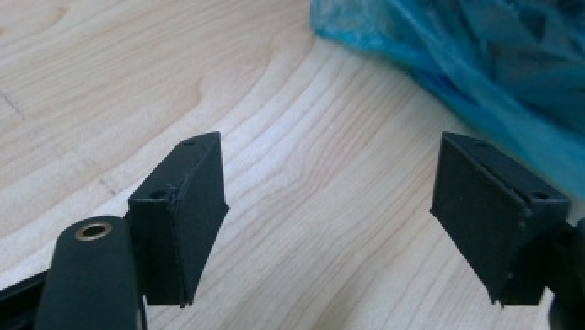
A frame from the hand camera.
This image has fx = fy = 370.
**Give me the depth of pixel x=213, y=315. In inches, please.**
I'd say 5.0 in.

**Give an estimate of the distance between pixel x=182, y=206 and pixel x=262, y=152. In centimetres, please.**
It comes to 9.3 cm.

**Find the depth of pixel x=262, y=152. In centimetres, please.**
16.7 cm.

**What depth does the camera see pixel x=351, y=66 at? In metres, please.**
Roughly 0.208 m.

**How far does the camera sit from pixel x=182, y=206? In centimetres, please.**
The depth is 7.5 cm.

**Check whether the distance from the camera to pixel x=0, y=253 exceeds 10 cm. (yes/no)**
yes

